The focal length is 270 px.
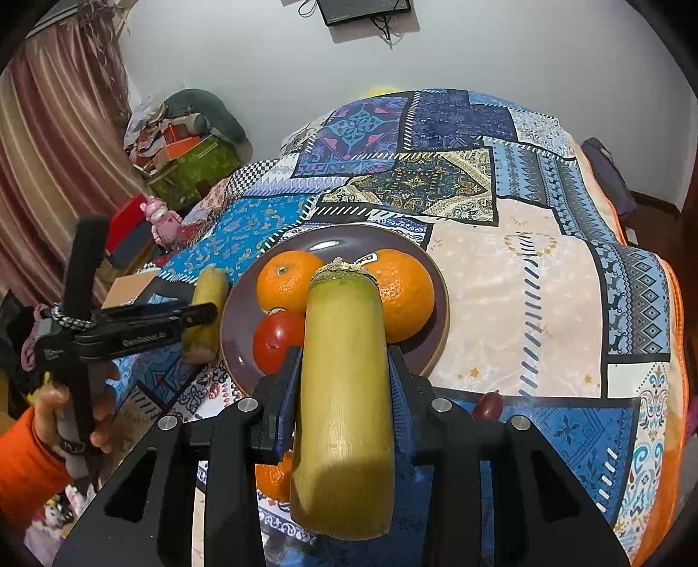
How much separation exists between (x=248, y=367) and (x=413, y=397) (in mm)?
160

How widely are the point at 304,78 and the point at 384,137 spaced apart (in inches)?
42.20

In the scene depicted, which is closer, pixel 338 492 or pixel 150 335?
pixel 338 492

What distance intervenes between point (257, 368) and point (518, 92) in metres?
1.495

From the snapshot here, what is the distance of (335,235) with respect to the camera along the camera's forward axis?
0.276 meters

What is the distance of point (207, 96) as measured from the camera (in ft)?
3.713

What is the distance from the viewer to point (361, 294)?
118 mm

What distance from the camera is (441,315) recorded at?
0.193 m

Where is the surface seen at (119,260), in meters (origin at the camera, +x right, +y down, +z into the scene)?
(-0.877, -0.117, 0.794)

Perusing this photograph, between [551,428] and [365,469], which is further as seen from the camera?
[551,428]

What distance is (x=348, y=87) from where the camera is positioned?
42.84 inches

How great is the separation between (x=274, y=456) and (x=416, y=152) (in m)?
0.474

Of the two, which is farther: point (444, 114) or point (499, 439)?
point (444, 114)

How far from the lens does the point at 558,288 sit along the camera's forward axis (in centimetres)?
16.2

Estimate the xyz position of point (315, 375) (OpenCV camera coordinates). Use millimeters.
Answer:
(-10, 32, 96)

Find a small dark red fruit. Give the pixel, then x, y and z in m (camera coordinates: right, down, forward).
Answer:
(489,403), at (0.093, 0.071, 0.140)

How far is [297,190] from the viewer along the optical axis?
0.472 metres

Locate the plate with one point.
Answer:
(436,284)

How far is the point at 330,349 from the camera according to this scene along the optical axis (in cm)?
10.1
